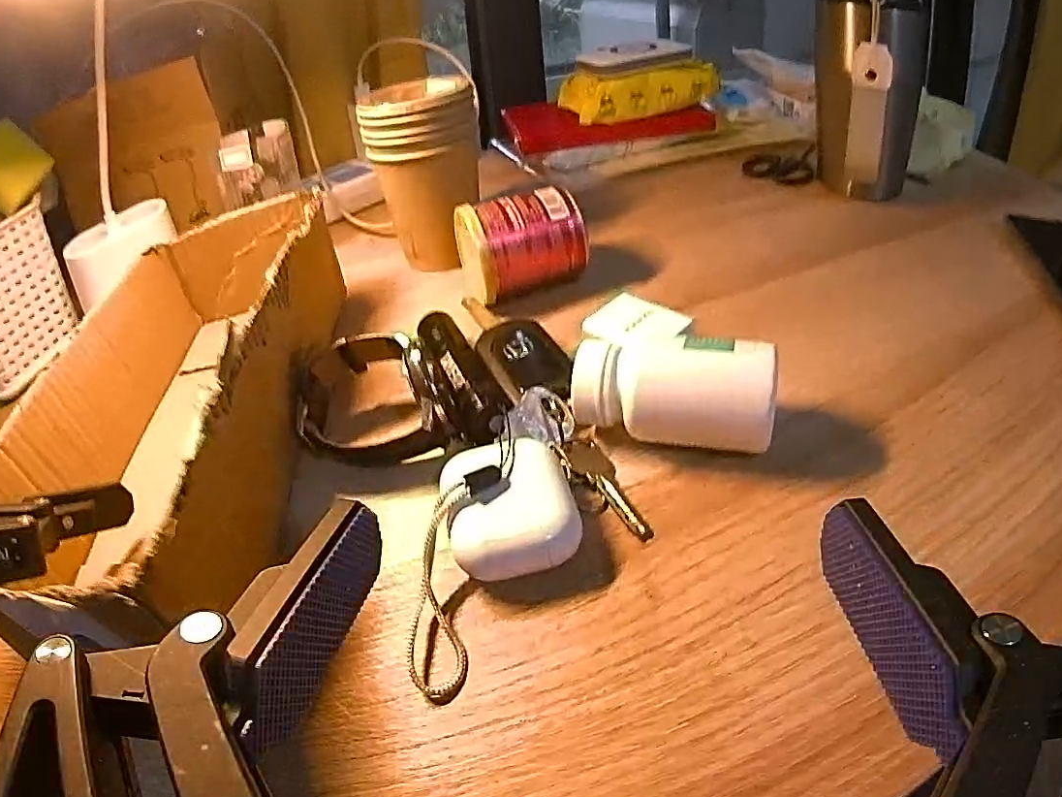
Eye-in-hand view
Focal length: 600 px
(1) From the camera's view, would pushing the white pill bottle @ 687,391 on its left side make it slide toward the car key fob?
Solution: No
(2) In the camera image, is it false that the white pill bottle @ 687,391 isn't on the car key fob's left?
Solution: No
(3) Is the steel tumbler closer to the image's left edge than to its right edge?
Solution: No
